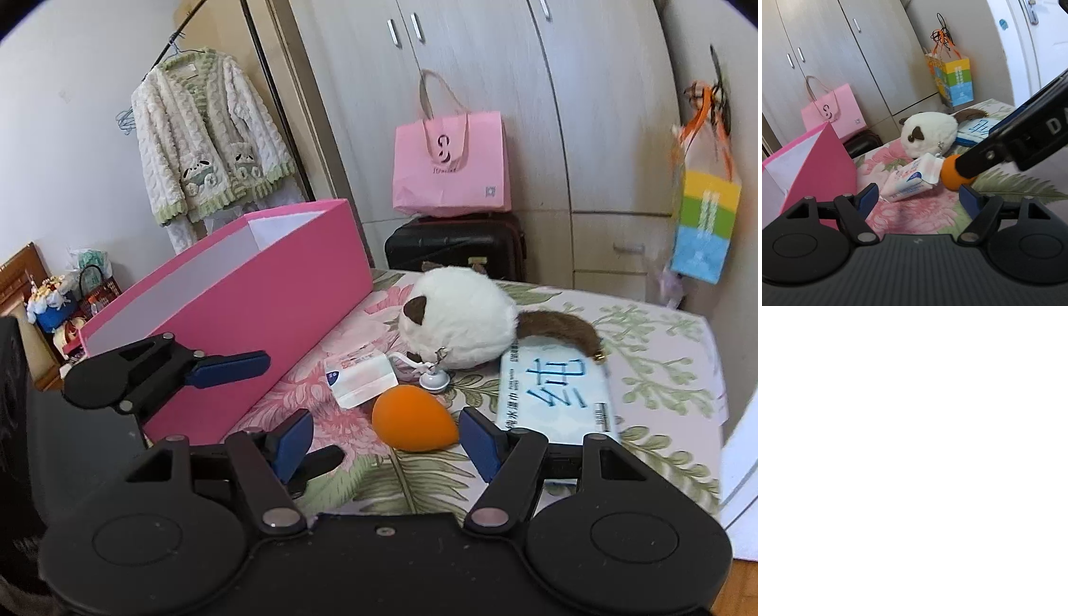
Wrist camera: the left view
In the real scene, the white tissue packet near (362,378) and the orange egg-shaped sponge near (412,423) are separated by 42 mm, point to point.
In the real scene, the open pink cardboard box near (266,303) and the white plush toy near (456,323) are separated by 158 mm, point to point.
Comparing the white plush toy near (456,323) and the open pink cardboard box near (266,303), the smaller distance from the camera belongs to the white plush toy.
